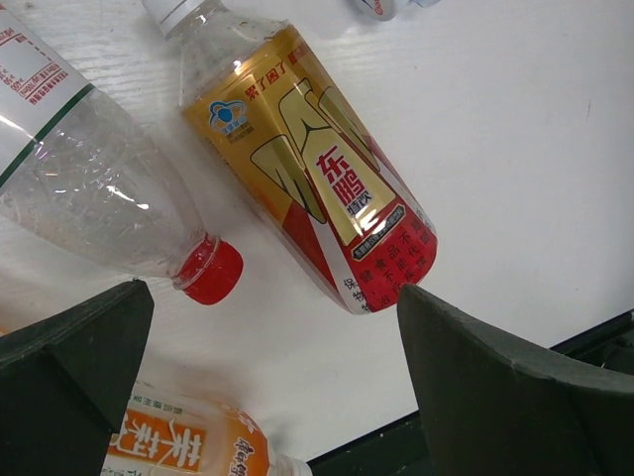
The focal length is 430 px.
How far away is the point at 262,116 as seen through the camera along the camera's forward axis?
0.175 metres

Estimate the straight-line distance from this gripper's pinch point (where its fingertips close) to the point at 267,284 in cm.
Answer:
11.7

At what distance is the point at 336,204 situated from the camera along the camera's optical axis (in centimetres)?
19.7

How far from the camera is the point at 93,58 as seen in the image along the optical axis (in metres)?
0.194

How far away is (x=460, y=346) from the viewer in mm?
99

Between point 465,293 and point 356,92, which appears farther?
point 465,293

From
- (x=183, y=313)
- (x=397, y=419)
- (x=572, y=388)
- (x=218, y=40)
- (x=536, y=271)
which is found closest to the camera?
(x=572, y=388)

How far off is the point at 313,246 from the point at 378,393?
0.568ft

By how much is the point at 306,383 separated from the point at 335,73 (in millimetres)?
201

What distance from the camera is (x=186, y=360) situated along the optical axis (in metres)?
0.249

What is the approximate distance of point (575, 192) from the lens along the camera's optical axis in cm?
38.5

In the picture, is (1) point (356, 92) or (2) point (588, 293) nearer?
(1) point (356, 92)

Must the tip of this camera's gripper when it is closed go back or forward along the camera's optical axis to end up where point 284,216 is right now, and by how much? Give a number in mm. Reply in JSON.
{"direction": "forward", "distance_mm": 51}

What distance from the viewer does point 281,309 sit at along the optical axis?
0.894 feet

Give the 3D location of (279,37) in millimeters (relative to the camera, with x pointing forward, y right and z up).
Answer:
(175, -15, 82)

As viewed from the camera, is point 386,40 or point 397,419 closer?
point 386,40

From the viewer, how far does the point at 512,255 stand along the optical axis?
36.5 centimetres

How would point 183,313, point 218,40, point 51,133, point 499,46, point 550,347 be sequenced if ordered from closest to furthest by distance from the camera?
point 51,133 < point 218,40 < point 183,313 < point 499,46 < point 550,347

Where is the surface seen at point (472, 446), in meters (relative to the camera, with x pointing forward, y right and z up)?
(0.092, 0.033, -0.044)

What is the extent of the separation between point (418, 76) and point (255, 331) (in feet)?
0.635

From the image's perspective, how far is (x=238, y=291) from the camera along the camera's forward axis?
25.5cm

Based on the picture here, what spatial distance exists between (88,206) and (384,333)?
0.740ft

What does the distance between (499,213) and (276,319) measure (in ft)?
0.645

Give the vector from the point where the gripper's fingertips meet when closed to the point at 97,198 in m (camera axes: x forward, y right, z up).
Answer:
(0.010, -0.069, 0.033)

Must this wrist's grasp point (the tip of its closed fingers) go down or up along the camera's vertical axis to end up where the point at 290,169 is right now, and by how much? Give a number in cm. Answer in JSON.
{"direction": "up", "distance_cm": 4.8}

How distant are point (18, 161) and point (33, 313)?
100mm

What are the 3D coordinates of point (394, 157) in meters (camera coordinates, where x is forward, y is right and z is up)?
(0.287, 0.050, 0.053)
